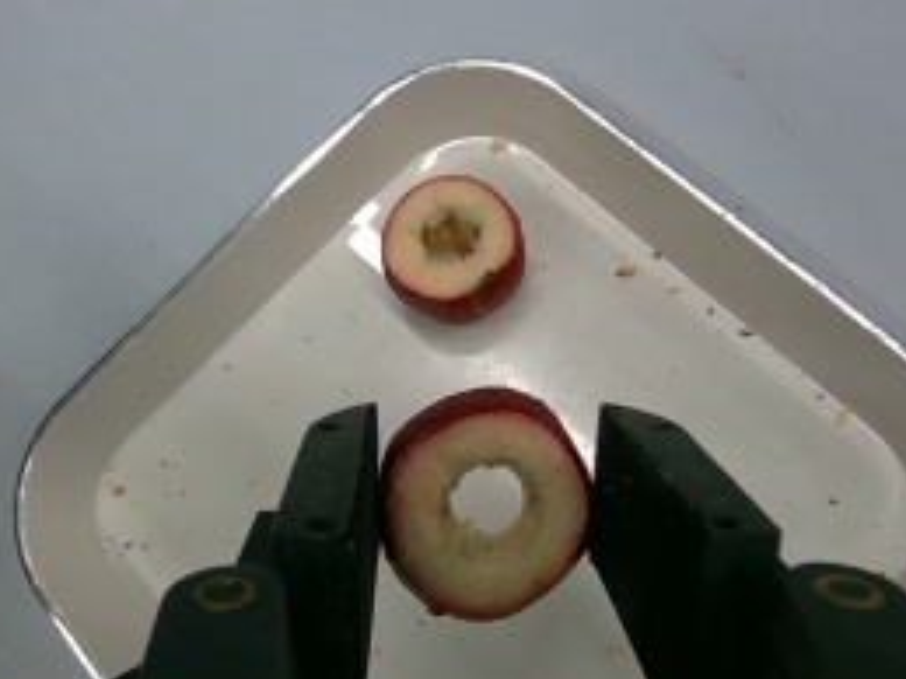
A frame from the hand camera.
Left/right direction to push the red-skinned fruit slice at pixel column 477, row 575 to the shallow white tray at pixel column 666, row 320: right.
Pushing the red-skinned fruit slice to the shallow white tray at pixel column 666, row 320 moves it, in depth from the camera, farther
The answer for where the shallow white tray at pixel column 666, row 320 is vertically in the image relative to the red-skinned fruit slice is up.
